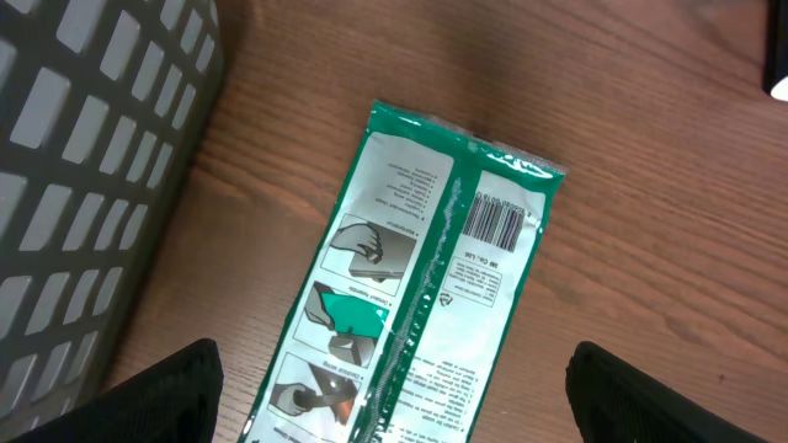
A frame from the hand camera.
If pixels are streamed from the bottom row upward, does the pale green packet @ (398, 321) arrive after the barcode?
no
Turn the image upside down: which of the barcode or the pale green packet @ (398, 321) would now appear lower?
the barcode
